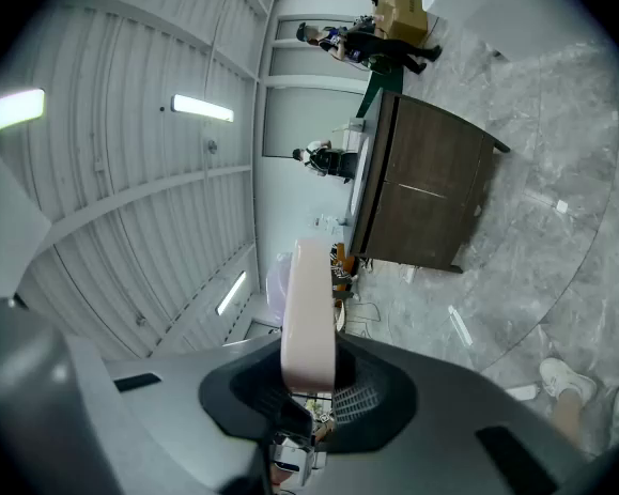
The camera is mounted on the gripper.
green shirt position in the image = No green shirt in view
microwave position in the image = Not found
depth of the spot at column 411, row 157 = 1.9 ft
